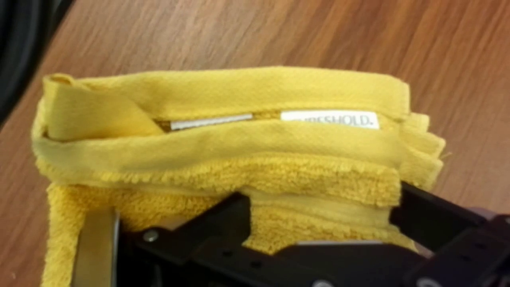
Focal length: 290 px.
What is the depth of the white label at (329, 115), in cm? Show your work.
True size ≈ 4.2 cm
Opposite edges: (282, 111), (377, 120)
Size in the image = √((377 - 282)² + (120 - 111)²) = 95 px
Depth = focal length × true size / size in the image = 290 × 4.2 / 95 = 12.8 cm
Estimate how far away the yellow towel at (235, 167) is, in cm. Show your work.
True size ≈ 17.1 cm
Opposite edges: (52, 180), (439, 153)
Size in the image = √((439 - 52)² + (180 - 153)²) = 388 px
Depth = focal length × true size / size in the image = 290 × 17.1 / 388 = 12.8 cm
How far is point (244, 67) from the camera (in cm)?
14.5
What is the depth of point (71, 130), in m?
0.112
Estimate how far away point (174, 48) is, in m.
0.142
